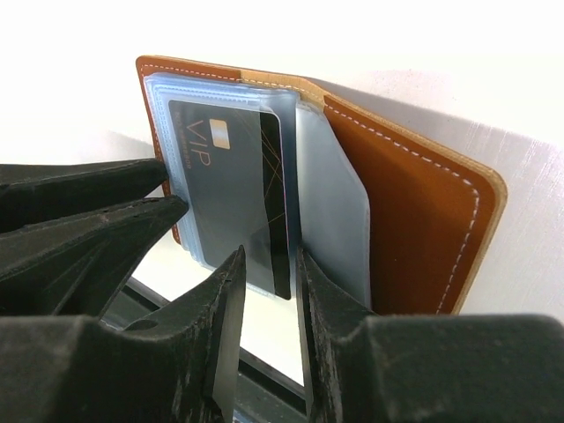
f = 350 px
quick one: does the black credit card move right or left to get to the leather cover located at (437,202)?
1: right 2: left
1
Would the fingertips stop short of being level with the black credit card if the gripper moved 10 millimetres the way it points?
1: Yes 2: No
1
